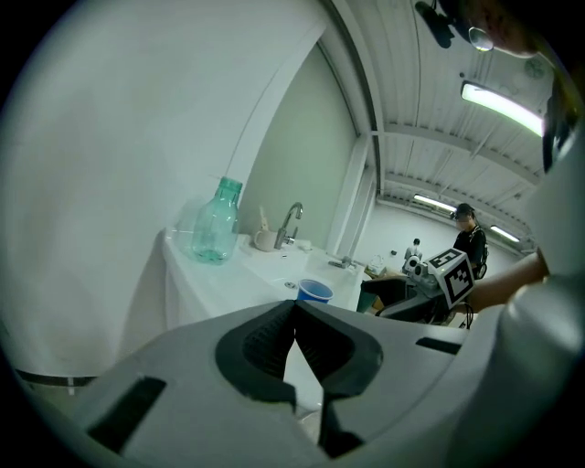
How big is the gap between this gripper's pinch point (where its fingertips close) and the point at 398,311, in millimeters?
164

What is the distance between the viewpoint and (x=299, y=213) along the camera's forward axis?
602 mm

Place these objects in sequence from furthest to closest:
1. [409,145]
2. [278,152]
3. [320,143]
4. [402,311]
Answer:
[409,145]
[320,143]
[278,152]
[402,311]

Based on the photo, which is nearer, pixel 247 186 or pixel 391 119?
pixel 247 186

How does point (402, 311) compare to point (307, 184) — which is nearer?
point (402, 311)

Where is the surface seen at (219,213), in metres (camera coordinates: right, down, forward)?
(-0.192, -0.052, 0.340)

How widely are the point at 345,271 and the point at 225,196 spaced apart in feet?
2.48

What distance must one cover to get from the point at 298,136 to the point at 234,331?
1.05 meters

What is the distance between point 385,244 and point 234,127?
4.53 meters

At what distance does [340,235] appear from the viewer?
189.1 centimetres

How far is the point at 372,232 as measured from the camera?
3862 mm

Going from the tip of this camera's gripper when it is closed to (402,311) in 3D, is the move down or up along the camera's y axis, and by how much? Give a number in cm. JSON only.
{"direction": "down", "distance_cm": 6.0}

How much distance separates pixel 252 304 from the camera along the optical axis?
0.26 meters

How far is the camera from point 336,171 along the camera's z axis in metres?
1.50

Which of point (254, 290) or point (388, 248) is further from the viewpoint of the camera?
point (388, 248)

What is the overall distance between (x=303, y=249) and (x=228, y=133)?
750 millimetres

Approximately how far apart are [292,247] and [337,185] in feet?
3.90

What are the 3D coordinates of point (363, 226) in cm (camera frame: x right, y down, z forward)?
(172.5, -16.7, 313.2)

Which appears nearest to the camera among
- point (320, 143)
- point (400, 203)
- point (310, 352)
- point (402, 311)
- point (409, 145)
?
point (310, 352)

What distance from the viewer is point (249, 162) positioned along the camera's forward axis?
0.49 metres

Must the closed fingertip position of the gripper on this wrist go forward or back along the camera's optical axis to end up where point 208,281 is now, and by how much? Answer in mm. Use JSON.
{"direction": "forward", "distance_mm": 159}

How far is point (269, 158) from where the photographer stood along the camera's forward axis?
0.71 meters

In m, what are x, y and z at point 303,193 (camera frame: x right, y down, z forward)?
(0.086, -0.321, 1.085)

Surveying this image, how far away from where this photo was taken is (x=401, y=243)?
349.9cm

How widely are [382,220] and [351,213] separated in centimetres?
186.6

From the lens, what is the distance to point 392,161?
2356 millimetres

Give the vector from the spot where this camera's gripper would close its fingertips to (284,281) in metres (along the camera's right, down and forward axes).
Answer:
(-0.048, 0.202, 0.599)
